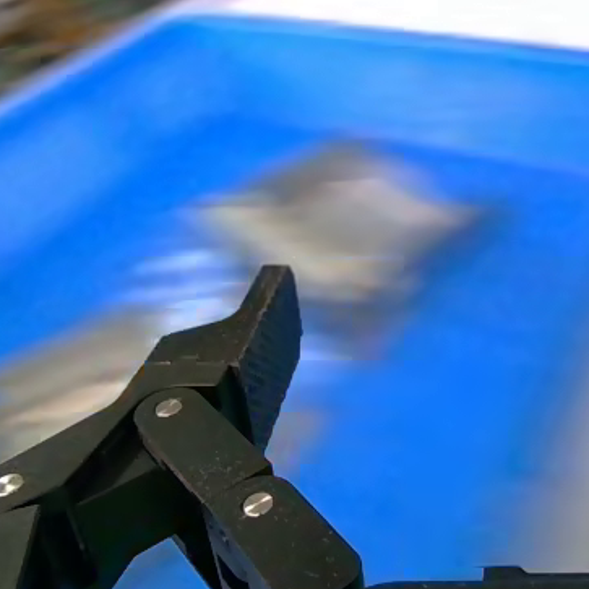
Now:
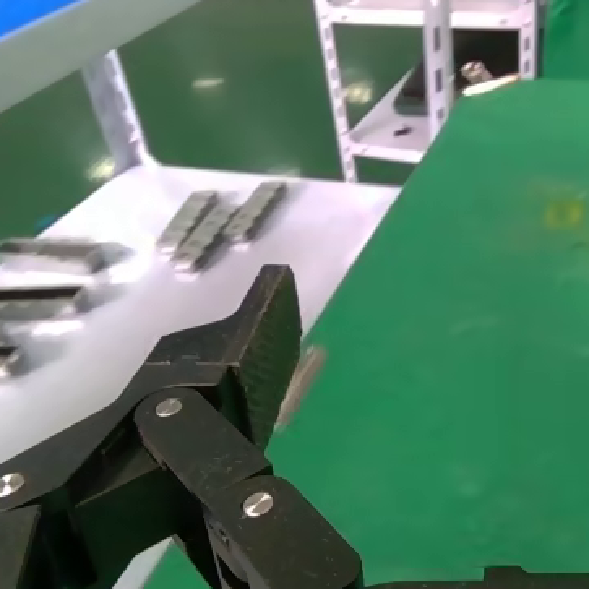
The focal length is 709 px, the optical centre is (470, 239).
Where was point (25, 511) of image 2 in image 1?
on the gripper
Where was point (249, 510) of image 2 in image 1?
on the gripper
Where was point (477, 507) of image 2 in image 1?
out of view
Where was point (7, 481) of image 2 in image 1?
on the gripper
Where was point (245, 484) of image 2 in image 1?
on the gripper
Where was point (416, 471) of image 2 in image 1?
out of view
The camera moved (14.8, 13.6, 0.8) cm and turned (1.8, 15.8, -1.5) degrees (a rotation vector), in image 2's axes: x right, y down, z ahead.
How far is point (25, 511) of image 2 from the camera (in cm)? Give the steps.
Match in image 1: it moves with the camera, so can't triangulate
Depth by eye ≈ 8.8 cm
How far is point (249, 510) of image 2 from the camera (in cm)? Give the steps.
Match in image 1: it moves with the camera, so can't triangulate
Depth by eye ≈ 8.7 cm
